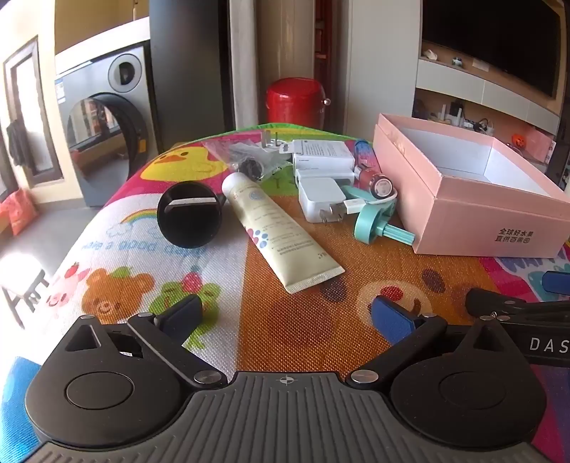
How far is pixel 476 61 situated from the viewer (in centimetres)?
127.2

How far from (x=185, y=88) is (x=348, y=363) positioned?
1189 mm

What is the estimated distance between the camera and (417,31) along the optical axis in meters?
1.10

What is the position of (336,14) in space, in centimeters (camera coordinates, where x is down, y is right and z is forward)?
(-137.9, 31.9, 122.1)

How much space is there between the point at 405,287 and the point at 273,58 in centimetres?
135.6

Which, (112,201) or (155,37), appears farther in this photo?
(155,37)

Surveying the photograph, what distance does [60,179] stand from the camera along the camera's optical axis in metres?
1.20

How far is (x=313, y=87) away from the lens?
101.0 centimetres

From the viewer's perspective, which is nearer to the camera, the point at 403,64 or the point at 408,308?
the point at 408,308

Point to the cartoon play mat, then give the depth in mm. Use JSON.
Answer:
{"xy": [306, 320], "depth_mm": 151}

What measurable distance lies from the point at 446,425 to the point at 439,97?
2.23 metres

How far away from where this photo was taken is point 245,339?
13.9 cm

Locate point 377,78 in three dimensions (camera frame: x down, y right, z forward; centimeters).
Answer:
(-92.9, 54.5, 132.3)

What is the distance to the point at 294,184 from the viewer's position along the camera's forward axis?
284 mm

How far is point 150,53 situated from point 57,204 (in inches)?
46.13

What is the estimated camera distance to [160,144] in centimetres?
111.2

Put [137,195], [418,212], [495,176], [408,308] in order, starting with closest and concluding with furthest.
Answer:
[408,308] → [418,212] → [137,195] → [495,176]

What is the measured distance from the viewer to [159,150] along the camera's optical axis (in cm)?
112.0
